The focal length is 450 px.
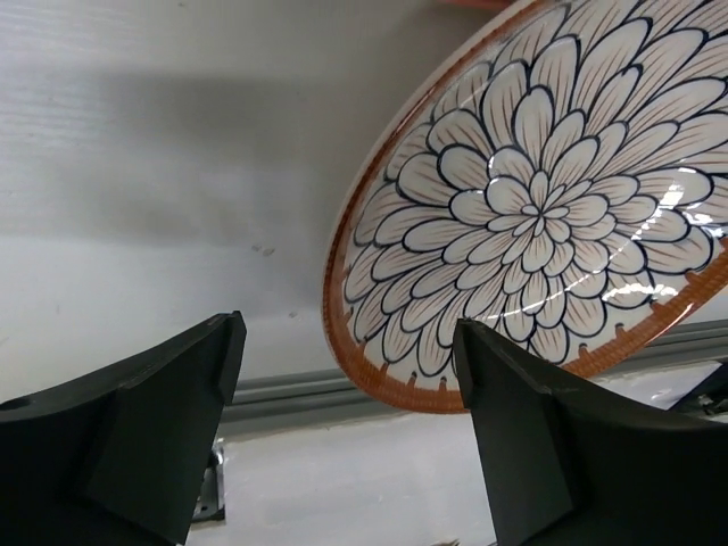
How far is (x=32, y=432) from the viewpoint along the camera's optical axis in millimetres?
62

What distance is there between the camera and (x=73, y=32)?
4.31 inches

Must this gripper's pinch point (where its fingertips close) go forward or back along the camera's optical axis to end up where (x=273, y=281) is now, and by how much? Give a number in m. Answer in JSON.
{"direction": "forward", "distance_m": 0.035}

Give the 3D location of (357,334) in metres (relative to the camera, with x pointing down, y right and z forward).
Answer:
(0.023, -0.002, 0.175)

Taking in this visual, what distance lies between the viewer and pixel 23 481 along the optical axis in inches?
2.39

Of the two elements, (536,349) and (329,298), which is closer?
(329,298)

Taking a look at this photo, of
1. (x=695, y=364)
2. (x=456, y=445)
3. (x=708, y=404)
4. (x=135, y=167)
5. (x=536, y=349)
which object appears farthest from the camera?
(x=708, y=404)

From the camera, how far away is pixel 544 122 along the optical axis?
0.520ft

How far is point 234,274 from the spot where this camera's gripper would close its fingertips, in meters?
0.06

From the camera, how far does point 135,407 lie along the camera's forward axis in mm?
88

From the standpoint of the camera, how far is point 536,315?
235 millimetres

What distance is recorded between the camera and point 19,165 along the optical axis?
12.6cm

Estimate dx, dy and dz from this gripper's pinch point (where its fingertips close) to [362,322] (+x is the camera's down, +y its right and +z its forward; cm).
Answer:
(0.1, 0.5, 2.7)

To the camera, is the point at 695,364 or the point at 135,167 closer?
the point at 135,167

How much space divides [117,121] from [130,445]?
0.295 ft

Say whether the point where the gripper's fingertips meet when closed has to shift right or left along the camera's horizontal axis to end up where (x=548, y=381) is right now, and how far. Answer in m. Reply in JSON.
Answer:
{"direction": "right", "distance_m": 0.043}

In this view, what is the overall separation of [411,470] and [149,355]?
290 millimetres

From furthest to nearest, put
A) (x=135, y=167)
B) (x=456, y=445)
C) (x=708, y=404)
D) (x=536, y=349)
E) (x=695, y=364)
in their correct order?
(x=708, y=404) → (x=695, y=364) → (x=456, y=445) → (x=536, y=349) → (x=135, y=167)

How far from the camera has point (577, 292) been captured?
9.18 inches

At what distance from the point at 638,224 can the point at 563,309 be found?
0.06 meters

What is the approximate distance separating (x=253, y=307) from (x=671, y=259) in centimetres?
20.4

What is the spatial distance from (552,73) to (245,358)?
6.77 inches

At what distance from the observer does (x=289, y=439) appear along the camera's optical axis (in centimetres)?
26.4

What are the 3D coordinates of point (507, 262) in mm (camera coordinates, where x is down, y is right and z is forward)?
(-7, 66, 205)

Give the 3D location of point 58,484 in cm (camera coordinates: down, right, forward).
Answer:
(3.1, -4.6, 6.7)

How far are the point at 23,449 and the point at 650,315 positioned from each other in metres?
0.26

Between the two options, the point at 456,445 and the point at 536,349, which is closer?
the point at 536,349
